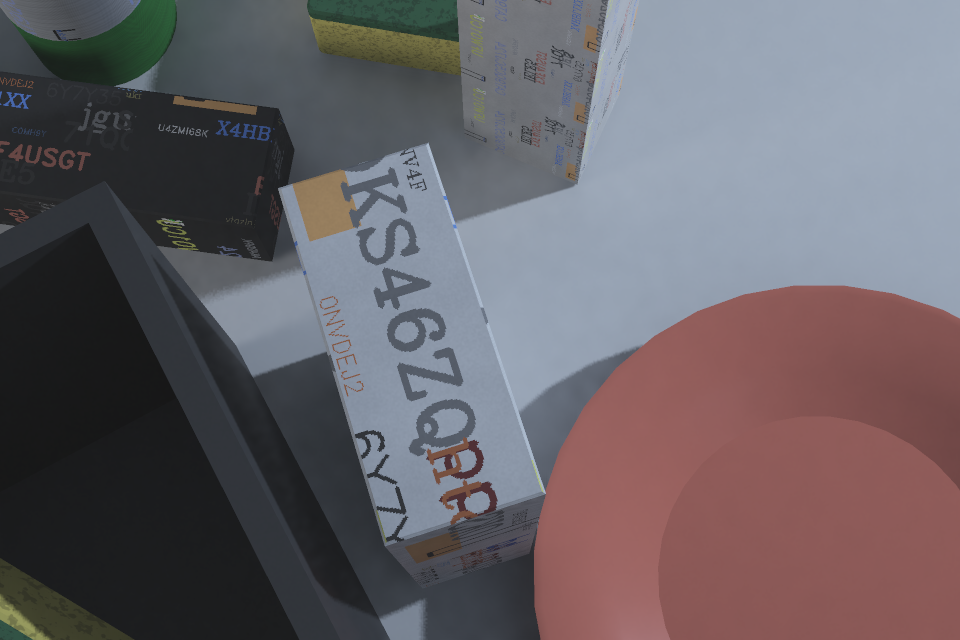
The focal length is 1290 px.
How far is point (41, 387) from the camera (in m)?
0.403
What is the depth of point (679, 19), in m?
0.522
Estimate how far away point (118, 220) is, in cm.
32.2
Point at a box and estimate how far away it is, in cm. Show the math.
Position in the image: (416, 366)
Opposite edges: (339, 391), (495, 343)
Size in the image = √((495 - 339)² + (391 - 343)²) = 163 px
Real size ≈ 4.0 cm
Depth = focal length · real size / size in the image = 1290 · 4.0 / 163 = 31.7 cm
